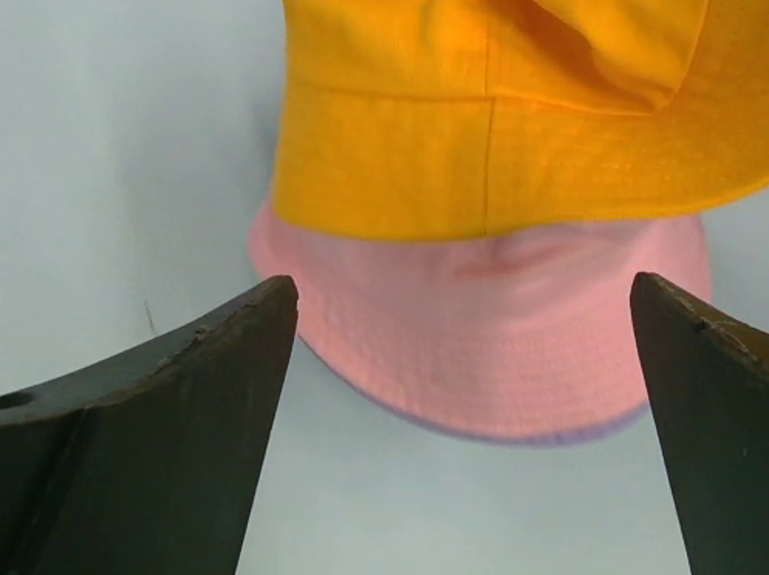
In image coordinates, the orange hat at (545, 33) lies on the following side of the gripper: right.
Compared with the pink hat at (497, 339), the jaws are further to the left in the image.
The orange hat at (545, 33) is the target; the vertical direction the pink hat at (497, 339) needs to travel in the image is up.
